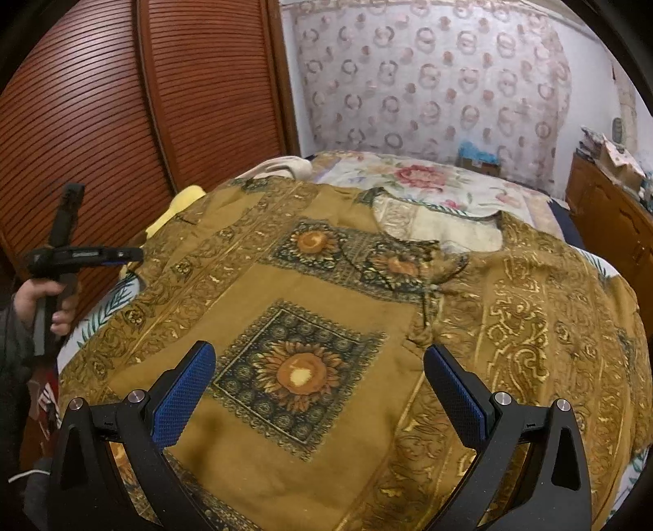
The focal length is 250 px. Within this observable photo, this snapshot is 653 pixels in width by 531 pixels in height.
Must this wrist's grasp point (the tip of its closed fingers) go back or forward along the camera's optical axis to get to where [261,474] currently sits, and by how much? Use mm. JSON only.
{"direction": "back", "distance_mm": 20}

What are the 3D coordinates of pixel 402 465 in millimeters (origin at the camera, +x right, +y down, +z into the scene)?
(46, 109, 105)

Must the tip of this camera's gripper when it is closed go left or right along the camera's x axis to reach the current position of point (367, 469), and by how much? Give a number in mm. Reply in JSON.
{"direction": "right", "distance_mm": 25}

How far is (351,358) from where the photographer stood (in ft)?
0.545

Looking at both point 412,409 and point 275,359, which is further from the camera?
point 275,359

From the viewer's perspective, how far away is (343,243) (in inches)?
10.59

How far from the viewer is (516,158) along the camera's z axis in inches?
52.64

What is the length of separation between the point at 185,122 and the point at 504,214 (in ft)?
3.188

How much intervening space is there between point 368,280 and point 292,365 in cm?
10.2

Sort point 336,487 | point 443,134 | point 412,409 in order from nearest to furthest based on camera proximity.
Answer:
1. point 336,487
2. point 412,409
3. point 443,134

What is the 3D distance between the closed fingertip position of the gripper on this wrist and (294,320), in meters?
0.073

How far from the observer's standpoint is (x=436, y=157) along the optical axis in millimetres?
1699

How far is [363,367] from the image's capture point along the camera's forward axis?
6.22 inches

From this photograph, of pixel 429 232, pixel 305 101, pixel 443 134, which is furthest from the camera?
pixel 305 101

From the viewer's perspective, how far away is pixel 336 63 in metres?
1.528

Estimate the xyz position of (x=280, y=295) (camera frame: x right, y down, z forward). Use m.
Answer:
(-0.035, 0.022, 0.220)

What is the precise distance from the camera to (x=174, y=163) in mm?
731

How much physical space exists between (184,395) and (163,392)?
1.0cm

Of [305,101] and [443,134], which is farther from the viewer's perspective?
[305,101]

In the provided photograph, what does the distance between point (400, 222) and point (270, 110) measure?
113.3 cm

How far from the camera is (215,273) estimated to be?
9.63 inches

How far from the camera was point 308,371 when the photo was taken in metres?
0.165

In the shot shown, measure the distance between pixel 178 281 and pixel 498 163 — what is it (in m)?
2.030

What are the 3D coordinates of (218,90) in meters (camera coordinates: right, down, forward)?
(-0.410, -0.733, 0.772)

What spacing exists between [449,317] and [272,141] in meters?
1.259

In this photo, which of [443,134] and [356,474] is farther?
[443,134]

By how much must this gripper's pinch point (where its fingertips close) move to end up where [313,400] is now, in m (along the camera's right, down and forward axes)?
(-0.005, 0.046, 0.018)
